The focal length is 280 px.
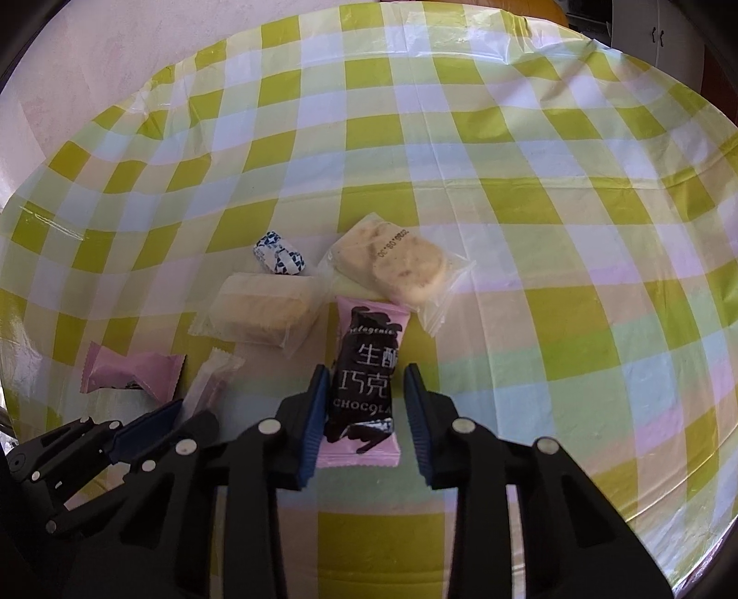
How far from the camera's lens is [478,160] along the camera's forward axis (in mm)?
214

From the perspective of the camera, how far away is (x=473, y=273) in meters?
0.156

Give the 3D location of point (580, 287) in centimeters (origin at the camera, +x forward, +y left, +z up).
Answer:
(14.1, -13.3, 1.0)

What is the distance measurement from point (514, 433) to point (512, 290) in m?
0.079

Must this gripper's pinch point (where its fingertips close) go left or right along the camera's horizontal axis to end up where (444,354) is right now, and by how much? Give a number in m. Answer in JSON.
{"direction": "right", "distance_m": 0.036}

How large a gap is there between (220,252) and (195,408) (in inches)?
4.94

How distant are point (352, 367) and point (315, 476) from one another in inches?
2.23

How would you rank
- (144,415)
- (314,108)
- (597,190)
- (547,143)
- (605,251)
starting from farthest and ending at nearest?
(314,108), (547,143), (597,190), (605,251), (144,415)

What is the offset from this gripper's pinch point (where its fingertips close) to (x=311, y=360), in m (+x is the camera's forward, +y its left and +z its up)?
(0.013, 0.030, 0.007)

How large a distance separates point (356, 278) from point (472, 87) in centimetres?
28.6

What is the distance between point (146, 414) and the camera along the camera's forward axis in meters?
0.104

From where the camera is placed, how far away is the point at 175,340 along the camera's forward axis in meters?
0.161

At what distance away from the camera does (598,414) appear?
0.334 ft

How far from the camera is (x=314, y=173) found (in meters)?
0.232

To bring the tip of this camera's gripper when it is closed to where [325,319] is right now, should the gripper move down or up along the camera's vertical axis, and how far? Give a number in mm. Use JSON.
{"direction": "up", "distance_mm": 28}

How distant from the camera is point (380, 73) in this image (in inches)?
10.24

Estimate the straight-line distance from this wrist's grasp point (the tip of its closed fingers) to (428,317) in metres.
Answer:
0.043

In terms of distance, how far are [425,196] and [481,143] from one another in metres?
0.101

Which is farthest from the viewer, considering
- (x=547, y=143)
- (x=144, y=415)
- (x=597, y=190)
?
(x=547, y=143)

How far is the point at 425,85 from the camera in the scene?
10.02 inches

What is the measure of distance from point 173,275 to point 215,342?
0.307ft

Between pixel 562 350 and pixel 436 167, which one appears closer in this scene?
pixel 562 350

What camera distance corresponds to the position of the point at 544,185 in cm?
18.9

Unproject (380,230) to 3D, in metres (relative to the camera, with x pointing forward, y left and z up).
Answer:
(0.161, -0.007, 0.043)

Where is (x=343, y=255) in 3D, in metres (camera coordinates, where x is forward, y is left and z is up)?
(0.159, 0.014, 0.027)

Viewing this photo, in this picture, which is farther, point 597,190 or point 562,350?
point 597,190

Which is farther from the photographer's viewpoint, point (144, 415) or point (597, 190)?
point (597, 190)
